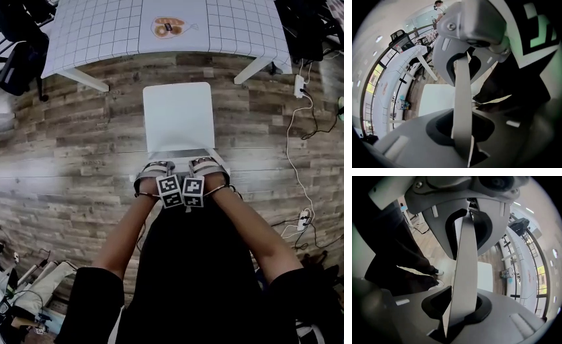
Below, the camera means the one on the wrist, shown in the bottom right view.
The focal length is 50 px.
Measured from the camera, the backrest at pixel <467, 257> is 5.4 cm away.
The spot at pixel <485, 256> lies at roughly 107.9 cm from the camera.
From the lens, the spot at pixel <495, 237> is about 6.8 cm away.
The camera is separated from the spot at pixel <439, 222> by 6.1 cm.
